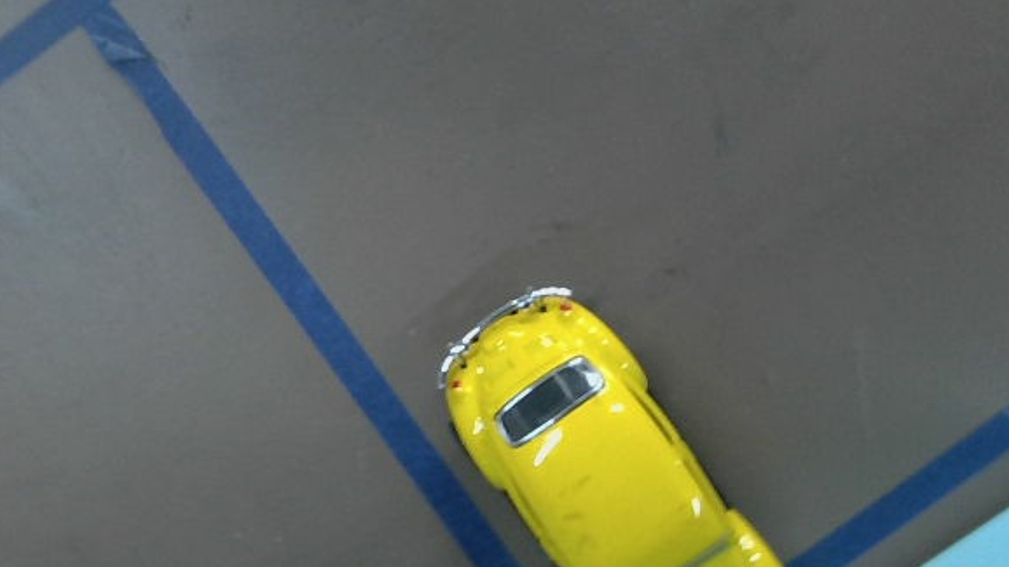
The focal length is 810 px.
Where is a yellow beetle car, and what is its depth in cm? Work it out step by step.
Pixel: (557, 417)
Endpoints: (542, 545), (687, 445)
Size in the image = √((687 - 542)² + (545 - 445)²) = 176 px
True size ≈ 4.2 cm
Distance = focal length × true size / size in the image = 810 × 4.2 / 176 = 19.3 cm
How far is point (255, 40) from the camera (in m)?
0.214
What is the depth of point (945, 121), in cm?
21.0
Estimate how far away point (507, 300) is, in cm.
21.6
